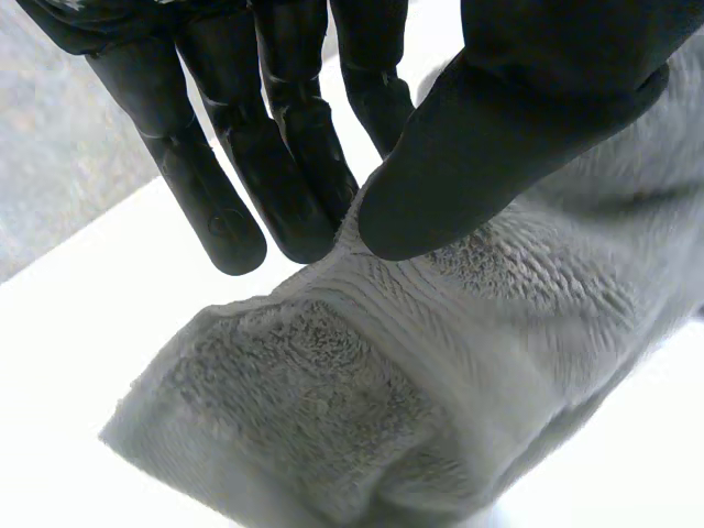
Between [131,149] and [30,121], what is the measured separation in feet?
0.378

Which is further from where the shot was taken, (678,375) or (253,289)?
(253,289)

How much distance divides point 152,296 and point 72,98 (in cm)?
30.3

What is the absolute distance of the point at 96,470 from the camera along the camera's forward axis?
331mm

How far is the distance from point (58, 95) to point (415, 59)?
0.453 meters

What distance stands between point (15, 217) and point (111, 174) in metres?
0.128

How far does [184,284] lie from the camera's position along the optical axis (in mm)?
455

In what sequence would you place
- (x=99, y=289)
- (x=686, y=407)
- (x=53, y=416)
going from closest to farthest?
(x=686, y=407), (x=53, y=416), (x=99, y=289)

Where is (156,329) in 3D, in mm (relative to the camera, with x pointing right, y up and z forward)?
(-192, -60, 421)

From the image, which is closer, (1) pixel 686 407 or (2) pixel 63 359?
(1) pixel 686 407

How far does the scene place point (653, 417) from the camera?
28.1 centimetres

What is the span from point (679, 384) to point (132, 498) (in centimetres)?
39.3

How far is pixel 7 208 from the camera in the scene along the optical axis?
55.1 centimetres

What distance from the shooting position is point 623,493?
256 mm

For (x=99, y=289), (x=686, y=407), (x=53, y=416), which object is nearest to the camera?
(x=686, y=407)

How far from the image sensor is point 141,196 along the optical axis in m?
0.599

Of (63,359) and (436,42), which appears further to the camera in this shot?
(436,42)

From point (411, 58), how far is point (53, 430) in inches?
22.25

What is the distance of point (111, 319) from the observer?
0.437 meters

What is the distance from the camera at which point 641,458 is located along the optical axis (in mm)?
267

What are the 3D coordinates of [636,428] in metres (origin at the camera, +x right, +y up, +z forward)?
(0.185, -0.105, 0.279)

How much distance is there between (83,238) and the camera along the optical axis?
573 millimetres

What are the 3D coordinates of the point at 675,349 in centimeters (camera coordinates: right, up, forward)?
(23.1, -5.8, 30.6)
